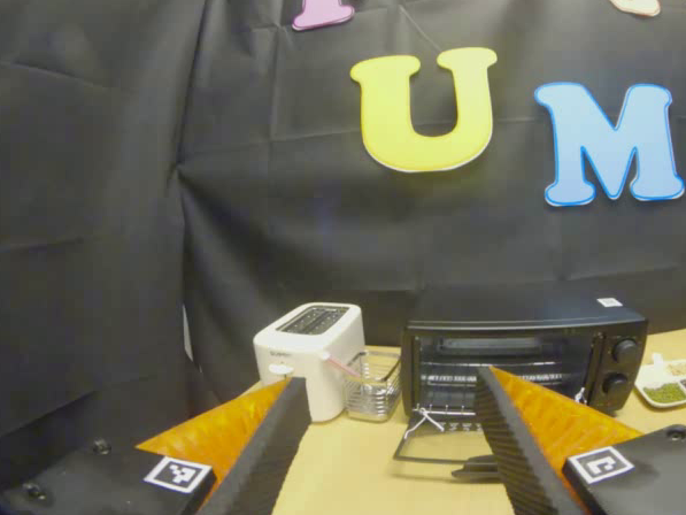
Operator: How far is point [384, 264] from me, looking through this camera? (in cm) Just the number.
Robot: 86.2
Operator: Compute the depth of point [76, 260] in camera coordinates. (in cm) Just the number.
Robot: 65.3
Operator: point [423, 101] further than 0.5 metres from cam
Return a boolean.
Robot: True
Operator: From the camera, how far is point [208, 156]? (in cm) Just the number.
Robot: 96.3
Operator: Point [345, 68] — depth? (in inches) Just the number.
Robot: 32.9
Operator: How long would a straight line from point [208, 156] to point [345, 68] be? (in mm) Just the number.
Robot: 471
